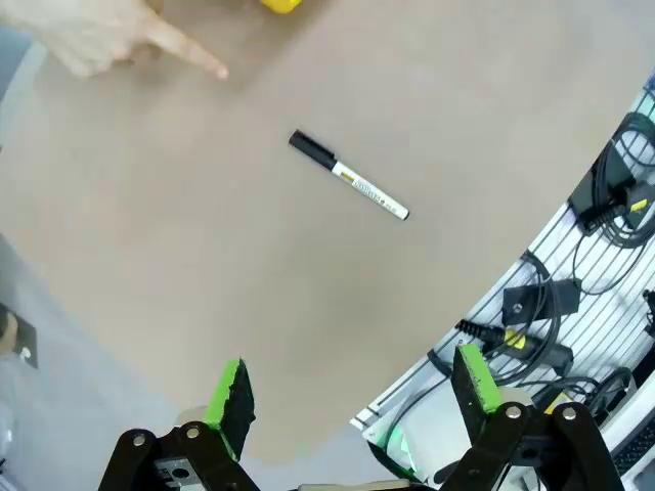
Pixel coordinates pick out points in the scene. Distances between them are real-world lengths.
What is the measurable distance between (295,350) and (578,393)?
56.5 centimetres

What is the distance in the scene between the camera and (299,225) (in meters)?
0.376

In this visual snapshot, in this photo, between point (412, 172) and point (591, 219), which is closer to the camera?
point (412, 172)

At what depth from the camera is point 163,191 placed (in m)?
0.366

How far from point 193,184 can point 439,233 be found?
263 millimetres

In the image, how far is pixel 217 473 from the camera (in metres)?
0.079

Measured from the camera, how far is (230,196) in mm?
368

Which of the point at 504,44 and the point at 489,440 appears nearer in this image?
the point at 489,440

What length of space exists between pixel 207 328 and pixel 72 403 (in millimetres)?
1783

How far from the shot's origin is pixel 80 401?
1.500m

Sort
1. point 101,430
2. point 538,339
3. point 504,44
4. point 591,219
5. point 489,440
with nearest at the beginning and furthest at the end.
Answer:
point 489,440
point 504,44
point 591,219
point 538,339
point 101,430

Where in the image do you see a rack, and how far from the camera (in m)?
[608,325], 0.571 m

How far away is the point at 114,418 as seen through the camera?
1519 millimetres

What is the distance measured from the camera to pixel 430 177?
1.183 feet

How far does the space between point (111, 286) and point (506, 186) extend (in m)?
0.472

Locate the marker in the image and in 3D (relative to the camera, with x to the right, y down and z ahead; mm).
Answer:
[348, 174], at (16, -85, 355)

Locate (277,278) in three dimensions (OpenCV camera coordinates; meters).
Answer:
(-0.059, 0.019, 0.392)

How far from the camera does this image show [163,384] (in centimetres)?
43.3

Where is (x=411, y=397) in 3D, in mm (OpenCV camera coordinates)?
(134, 230, 584)
